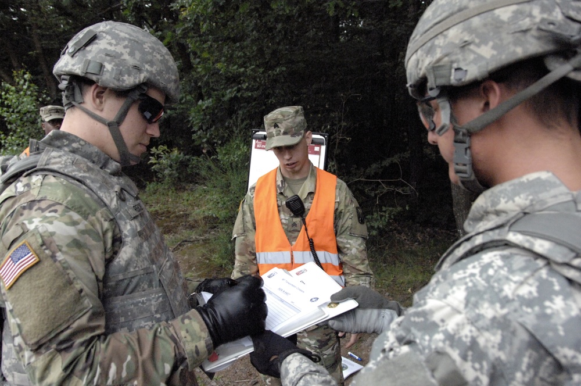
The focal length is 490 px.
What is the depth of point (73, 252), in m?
0.87
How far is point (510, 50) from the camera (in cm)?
72.8
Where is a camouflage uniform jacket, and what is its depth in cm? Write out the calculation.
Location: (342, 229)
Edge pixels: (235, 223), (366, 235)
Span in pixels = √((366 - 235)² + (235 - 223)²) = 132 px
Real span ≈ 43.0 cm
Distance = focal length · real span / span in pixels = 490 · 43.0 / 132 = 159.6 cm
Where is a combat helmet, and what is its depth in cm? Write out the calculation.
Location: (116, 69)
Edge pixels: (60, 56), (179, 84)
Span in pixels = √((179 - 60)² + (84 - 56)²) = 122 px
Real span ≈ 26.2 cm
Distance = focal length · real span / span in pixels = 490 · 26.2 / 122 = 105.2 cm
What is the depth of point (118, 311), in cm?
95.7
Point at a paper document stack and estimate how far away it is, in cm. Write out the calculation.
Location: (287, 308)
Edge pixels: (204, 367), (330, 278)
Span in pixels = √((330 - 204)² + (367 - 278)²) = 154 px
Real span ≈ 36.4 cm
Distance = focal length · real span / span in pixels = 490 · 36.4 / 154 = 115.8 cm
